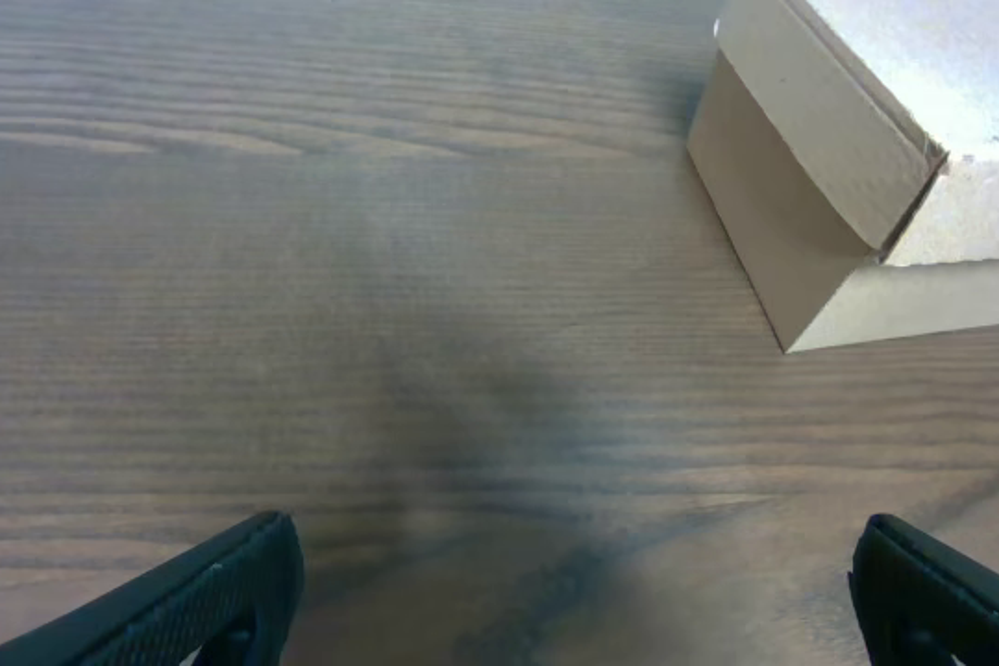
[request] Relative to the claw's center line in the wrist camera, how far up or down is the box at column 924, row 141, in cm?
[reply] Just 4.6 cm up.
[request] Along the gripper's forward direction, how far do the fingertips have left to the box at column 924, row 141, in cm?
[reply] 10.7 cm in the pointing direction.
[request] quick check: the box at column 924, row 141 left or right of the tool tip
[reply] right
